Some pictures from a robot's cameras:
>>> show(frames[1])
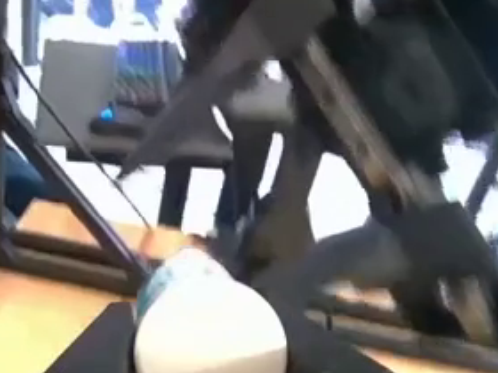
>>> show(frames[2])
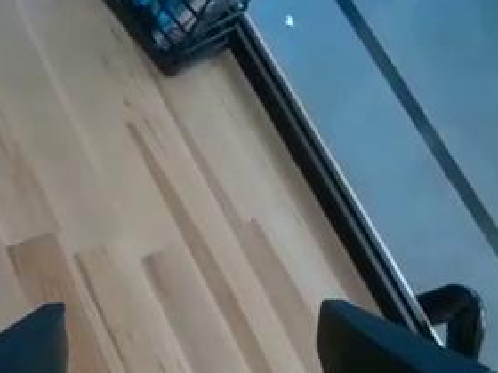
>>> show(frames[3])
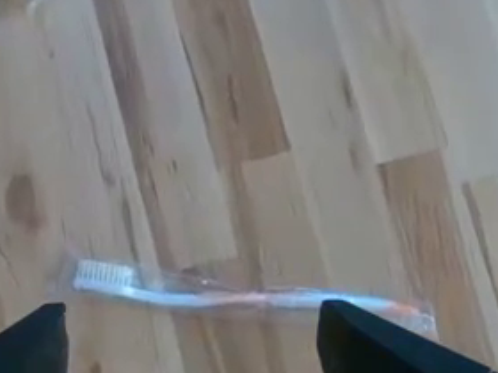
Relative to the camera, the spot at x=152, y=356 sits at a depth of 0.30 m.
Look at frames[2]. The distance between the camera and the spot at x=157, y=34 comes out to 0.51 m.
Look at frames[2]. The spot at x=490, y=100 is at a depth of 2.28 m.
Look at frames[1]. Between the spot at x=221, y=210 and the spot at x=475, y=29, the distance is 0.94 m.
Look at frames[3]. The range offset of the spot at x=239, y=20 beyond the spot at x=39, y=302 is 0.05 m.
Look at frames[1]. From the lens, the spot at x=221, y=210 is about 1.12 m away.
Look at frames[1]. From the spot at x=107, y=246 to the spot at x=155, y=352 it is 0.65 m.
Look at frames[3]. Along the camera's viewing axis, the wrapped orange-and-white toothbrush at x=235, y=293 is 0.32 m out.
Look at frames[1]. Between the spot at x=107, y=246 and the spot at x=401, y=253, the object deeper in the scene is the spot at x=107, y=246.
